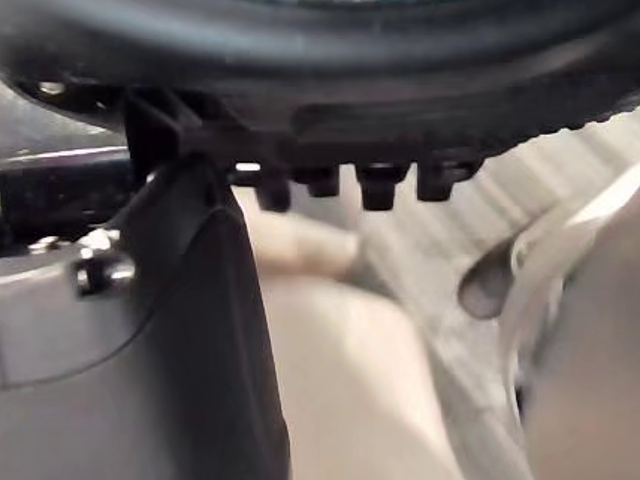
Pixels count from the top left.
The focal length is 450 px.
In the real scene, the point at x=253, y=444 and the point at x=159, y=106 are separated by 53 mm, point to point.
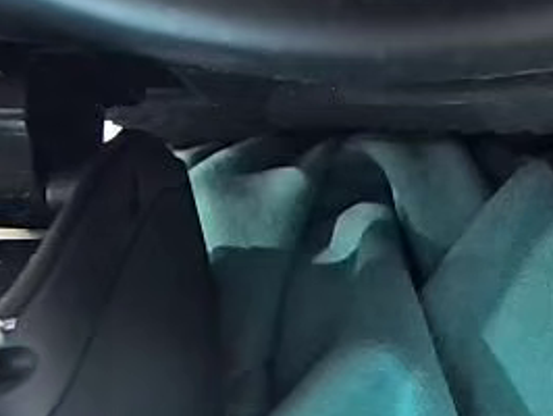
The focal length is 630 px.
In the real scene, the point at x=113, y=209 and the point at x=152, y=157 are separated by 10 mm, point to point.
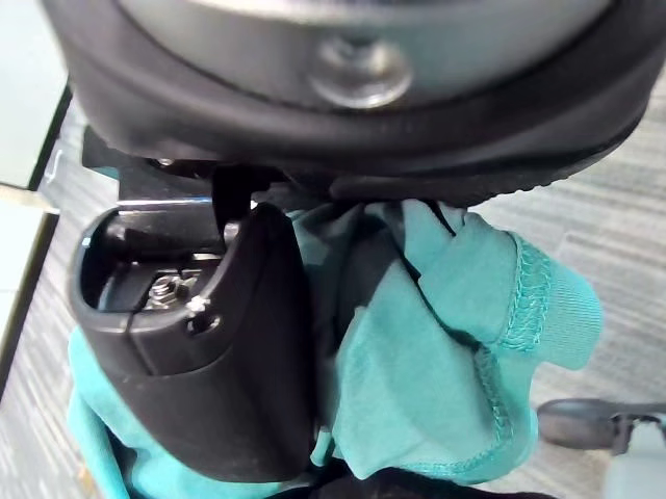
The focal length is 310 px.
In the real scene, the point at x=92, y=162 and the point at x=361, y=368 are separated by 72 mm, point to point.
